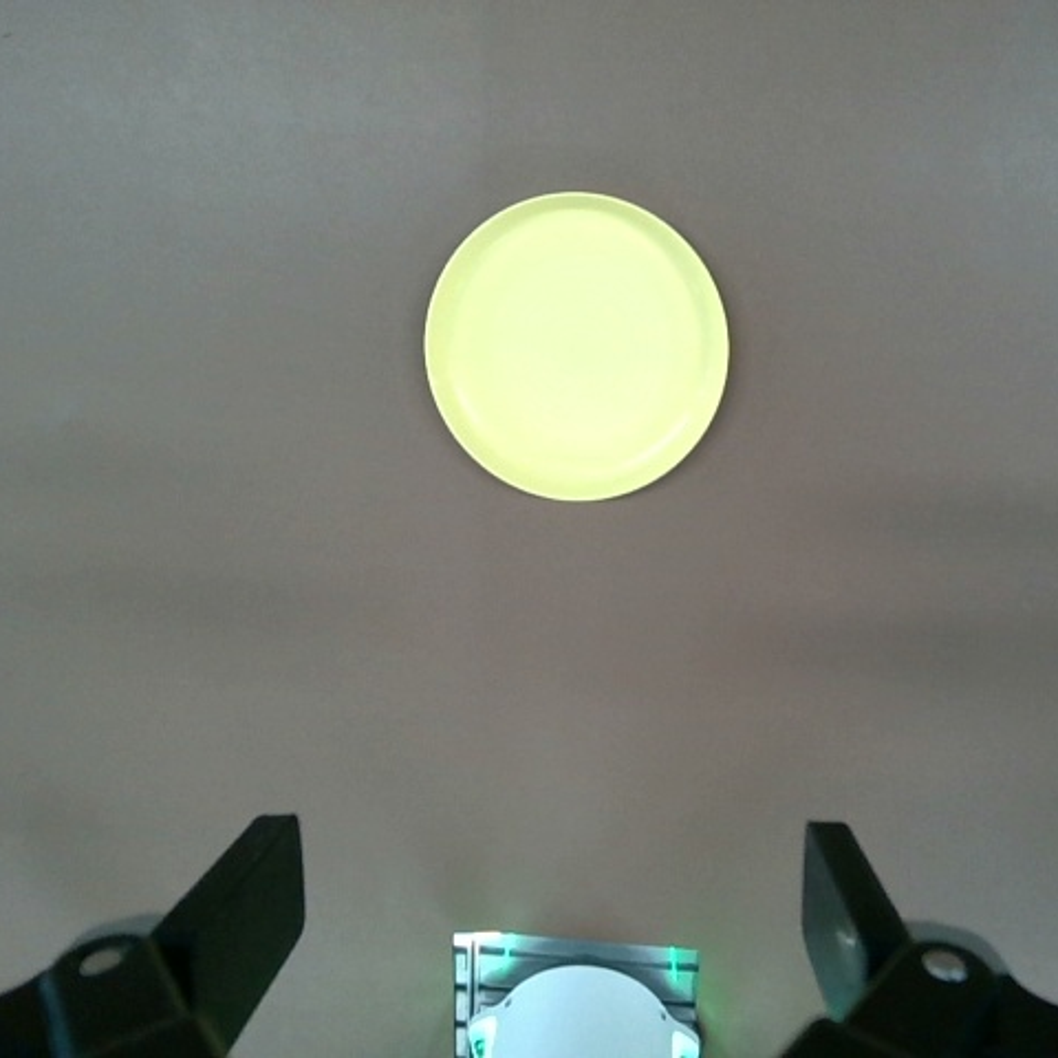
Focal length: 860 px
How far is the yellow plate from where the picture was taken?
A. 25.0 cm
B. 52.6 cm
B
Could you tell me the width of the yellow plate?
A. 39.2 cm
B. 18.4 cm
B
